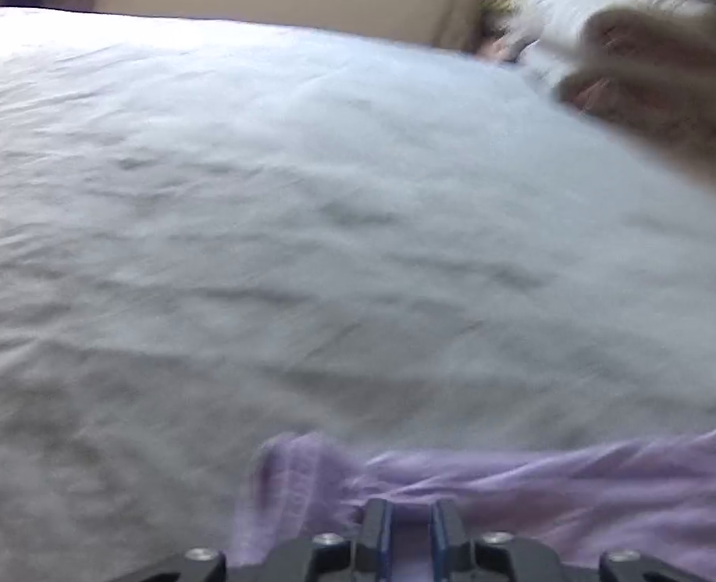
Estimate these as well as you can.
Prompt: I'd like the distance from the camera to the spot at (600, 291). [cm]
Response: That's 36.7 cm.

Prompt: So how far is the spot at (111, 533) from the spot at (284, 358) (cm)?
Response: Around 10.9 cm.

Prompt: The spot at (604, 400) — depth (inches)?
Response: The depth is 10.2 in.

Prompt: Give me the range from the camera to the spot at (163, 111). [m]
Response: Looks like 0.547 m.

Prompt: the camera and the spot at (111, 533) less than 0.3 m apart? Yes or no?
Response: Yes

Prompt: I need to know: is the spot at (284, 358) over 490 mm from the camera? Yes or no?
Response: No

